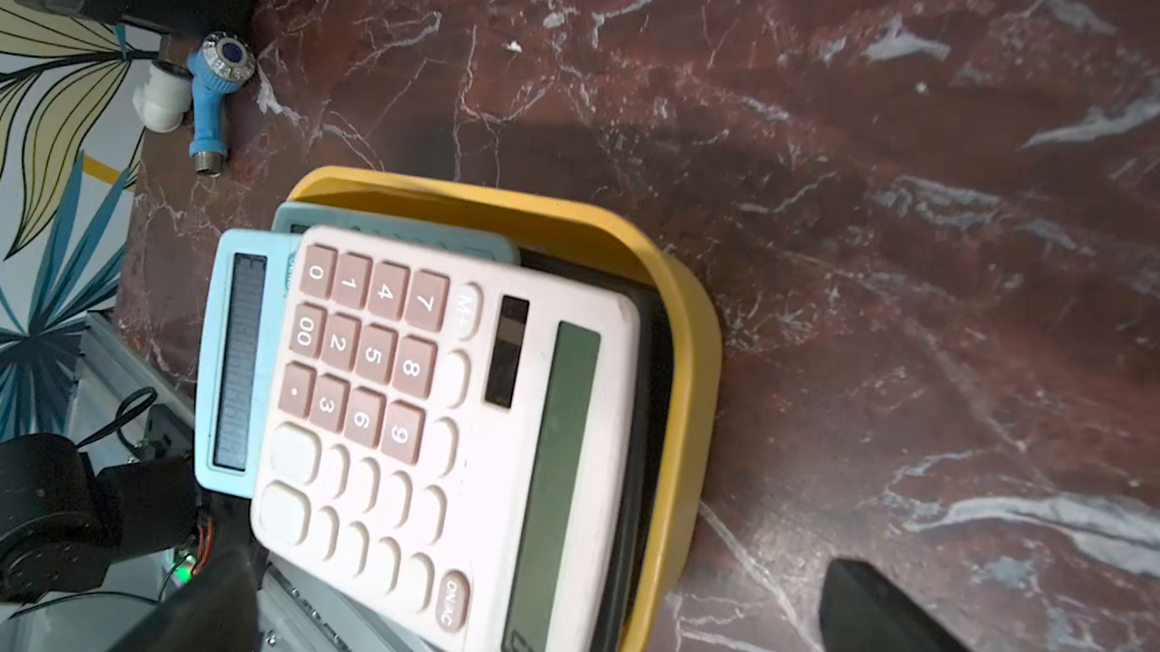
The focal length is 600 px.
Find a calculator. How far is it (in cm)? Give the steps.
Pixel: (445, 446)
Edge pixels: (406, 627), (484, 260)
Span in the image = sqrt((484 - 406)^2 + (627 - 260)^2) = 375 px
Real span ≈ 11.8 cm
Depth = focal length * real span / span in the image = 600 * 11.8 / 375 = 18.9 cm
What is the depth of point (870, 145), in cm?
21.5
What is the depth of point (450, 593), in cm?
19.2
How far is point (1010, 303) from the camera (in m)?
0.189
